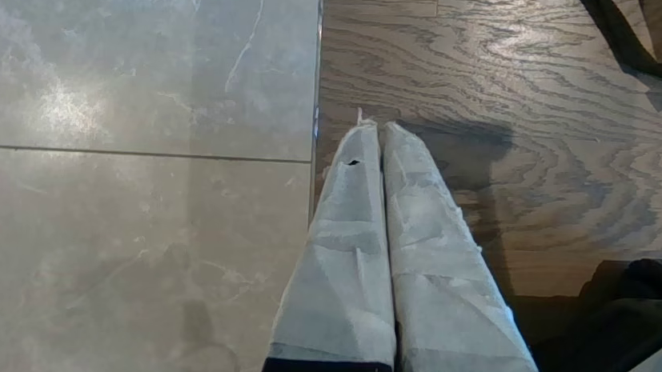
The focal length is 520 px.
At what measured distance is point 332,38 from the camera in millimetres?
554

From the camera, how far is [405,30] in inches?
21.64

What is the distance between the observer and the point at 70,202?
571 mm

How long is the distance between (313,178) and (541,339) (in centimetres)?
31.2

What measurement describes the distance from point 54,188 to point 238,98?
0.753ft

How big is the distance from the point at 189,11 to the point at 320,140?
0.203 metres

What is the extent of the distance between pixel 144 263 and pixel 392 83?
340 mm

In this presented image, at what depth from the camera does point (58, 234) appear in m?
0.575

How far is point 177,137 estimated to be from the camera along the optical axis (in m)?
0.563

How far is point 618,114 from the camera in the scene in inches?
21.53

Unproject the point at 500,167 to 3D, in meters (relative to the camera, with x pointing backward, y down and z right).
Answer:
(-0.558, -0.020, 0.190)

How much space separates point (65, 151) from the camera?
22.36 inches

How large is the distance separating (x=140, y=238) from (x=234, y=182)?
4.83 inches

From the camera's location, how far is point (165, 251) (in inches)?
22.44

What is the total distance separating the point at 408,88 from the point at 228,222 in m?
0.247

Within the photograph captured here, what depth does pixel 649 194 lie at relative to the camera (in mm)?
553

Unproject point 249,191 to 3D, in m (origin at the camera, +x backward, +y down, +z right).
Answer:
(-0.565, 0.007, -0.087)

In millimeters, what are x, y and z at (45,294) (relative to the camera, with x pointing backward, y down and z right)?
(-582, 122, -321)
